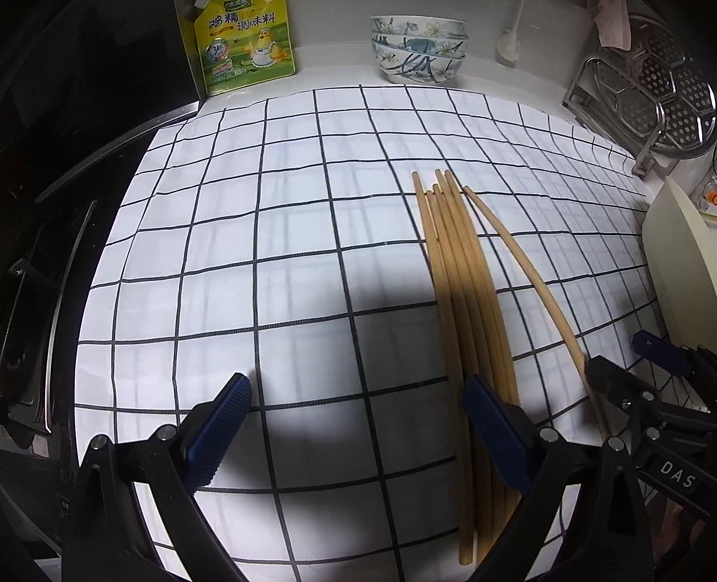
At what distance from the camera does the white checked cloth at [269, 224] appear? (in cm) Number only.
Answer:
15.4
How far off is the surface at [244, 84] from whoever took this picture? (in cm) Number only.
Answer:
25.9
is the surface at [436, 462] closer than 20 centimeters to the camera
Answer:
Yes.
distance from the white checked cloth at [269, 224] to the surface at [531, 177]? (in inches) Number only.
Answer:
8.7
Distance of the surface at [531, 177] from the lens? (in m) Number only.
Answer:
0.192
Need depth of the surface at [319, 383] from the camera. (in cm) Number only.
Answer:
11.8
